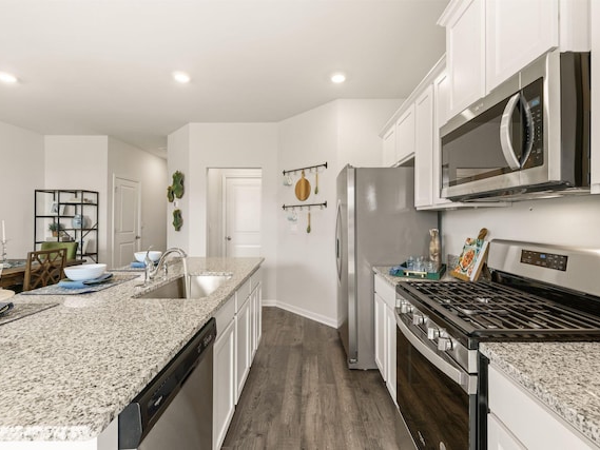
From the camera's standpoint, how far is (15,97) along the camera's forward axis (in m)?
3.70

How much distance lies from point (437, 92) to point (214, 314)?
6.12 feet

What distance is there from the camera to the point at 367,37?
244 cm

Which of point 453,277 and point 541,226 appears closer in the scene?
point 541,226

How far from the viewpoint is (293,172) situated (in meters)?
4.28

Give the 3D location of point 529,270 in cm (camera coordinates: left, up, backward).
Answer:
(-102, -20, -135)

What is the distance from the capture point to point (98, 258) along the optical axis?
538cm

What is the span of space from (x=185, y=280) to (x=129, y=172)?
15.5 ft

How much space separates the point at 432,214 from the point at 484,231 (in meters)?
0.64

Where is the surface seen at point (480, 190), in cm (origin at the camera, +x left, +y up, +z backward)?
(-77, 15, -132)

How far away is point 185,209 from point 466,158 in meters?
4.17

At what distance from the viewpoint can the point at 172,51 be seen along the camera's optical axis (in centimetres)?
268

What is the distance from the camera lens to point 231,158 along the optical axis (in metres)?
4.63

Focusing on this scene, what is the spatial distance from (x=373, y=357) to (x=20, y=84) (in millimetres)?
4393

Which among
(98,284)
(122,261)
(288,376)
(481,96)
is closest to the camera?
(481,96)

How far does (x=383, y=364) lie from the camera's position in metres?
2.15

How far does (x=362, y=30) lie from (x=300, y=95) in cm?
133

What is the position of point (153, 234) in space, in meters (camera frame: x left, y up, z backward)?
(3.16, -0.20, -6.88)

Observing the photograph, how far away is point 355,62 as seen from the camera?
284 cm

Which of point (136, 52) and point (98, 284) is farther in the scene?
point (136, 52)

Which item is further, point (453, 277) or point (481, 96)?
point (453, 277)

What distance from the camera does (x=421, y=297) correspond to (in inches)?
53.9

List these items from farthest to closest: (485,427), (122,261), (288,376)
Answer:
(122,261) > (288,376) > (485,427)
